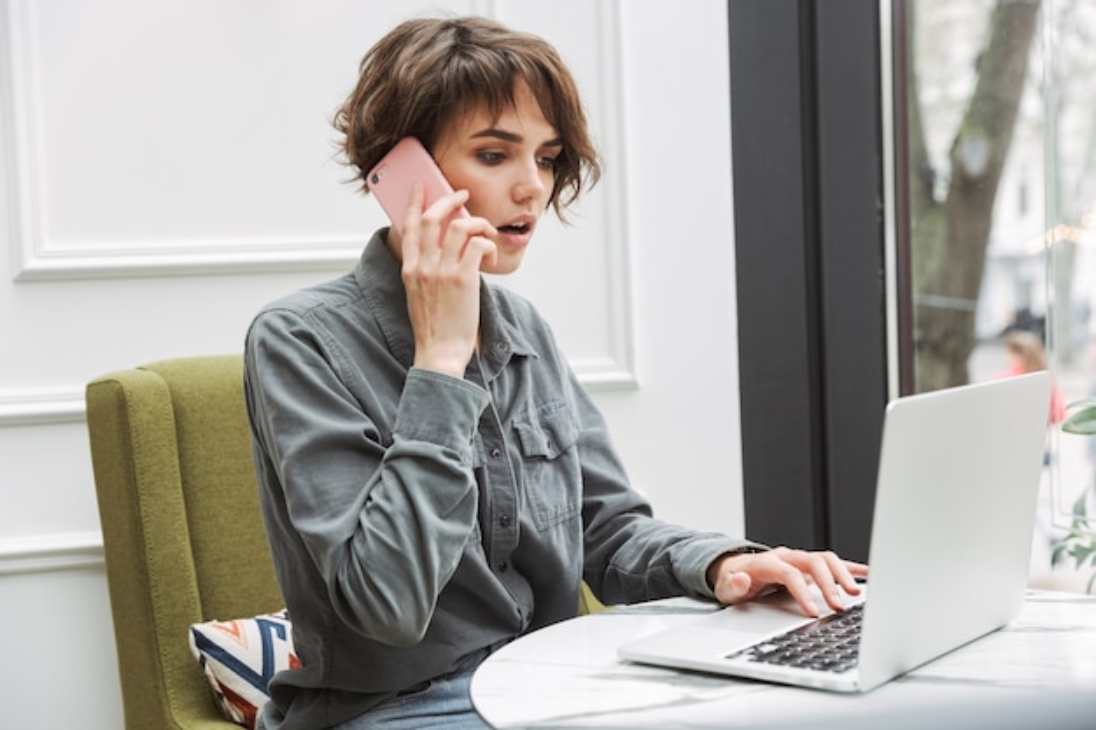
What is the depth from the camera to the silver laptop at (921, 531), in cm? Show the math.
Edge pixels: (709, 672), (1044, 370)
Actual span across the view: about 39.2 cm
Span in the image = sqrt((1044 - 709)^2 + (672 - 370)^2) = 451 px
Focal length: about 2450 px
Distance from the camera = focal length * actual span / span in the image = 2450 * 39.2 / 451 = 212.9 cm
